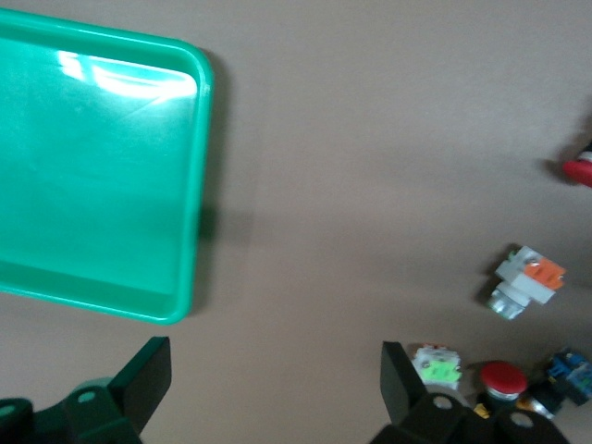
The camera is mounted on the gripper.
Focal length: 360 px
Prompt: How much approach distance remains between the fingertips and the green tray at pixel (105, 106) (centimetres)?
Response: 16.1

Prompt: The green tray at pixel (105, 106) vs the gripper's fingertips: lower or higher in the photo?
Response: higher

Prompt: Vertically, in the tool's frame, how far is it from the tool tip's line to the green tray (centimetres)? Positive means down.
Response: -15.3

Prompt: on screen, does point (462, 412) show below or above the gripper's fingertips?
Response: below

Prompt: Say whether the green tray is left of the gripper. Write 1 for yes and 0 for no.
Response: 1

